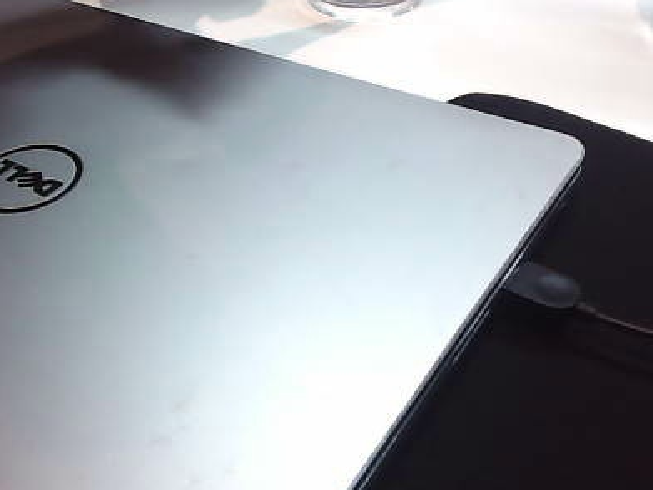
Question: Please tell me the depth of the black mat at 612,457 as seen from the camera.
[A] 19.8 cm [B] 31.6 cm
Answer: [A]

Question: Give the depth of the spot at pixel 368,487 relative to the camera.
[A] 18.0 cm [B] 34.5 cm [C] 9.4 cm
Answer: [A]

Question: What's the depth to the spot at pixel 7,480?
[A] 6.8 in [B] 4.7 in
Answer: [A]

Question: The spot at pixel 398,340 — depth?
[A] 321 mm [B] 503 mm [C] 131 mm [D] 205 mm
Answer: [D]

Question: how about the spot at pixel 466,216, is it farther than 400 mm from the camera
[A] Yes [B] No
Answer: [B]

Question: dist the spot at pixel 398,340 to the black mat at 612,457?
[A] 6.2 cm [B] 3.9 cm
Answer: [A]

